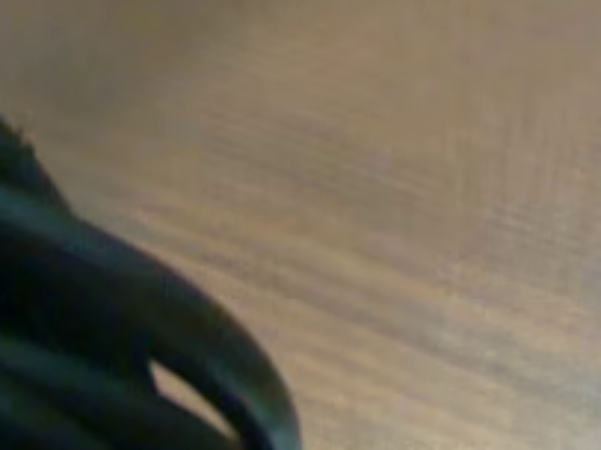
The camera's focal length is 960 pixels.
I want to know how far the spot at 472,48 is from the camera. About 18.0 centimeters from the camera.
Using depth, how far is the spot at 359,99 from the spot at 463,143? Somewhere around 2.1 centimeters.
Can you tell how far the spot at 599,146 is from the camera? Maybe 17.8 centimeters.
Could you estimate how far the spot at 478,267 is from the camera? I'd estimate 18.1 centimeters.
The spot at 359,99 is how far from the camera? 18.2 centimeters.
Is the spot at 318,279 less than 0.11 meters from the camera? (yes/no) no
